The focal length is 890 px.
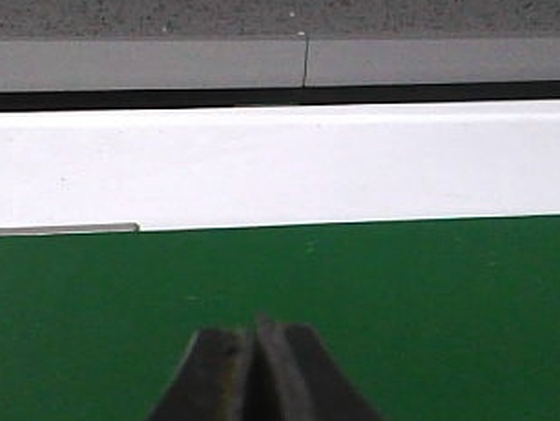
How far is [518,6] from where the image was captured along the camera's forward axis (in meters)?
0.552

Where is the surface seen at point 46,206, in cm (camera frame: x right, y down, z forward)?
(-13.6, -0.2, 51.5)

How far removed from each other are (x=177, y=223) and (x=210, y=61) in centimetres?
12.1

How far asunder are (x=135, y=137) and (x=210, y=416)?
484mm

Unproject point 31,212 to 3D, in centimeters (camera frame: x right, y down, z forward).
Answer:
(-14.3, 0.1, 51.1)

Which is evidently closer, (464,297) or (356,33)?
(464,297)

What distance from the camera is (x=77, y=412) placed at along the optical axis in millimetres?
339

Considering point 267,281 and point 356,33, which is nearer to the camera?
point 267,281

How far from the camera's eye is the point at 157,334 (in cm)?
36.7

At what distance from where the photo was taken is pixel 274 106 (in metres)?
0.594

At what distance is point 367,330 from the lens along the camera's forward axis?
14.67 inches

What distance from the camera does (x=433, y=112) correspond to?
0.594m

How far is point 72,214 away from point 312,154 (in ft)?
0.501

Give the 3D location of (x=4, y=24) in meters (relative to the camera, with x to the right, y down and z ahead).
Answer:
(-0.168, -0.113, 0.537)

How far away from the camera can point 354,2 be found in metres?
0.542

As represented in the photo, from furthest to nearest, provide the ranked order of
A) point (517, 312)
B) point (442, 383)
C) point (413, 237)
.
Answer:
point (413, 237)
point (517, 312)
point (442, 383)

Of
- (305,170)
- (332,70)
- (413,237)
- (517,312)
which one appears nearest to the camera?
(517,312)

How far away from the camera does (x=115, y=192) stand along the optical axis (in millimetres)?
527

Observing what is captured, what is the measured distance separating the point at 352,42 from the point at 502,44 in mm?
97

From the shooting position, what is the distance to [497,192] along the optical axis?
540mm

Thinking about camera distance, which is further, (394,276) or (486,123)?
(486,123)

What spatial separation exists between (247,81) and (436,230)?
21.9cm

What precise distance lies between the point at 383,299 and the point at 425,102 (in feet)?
0.824
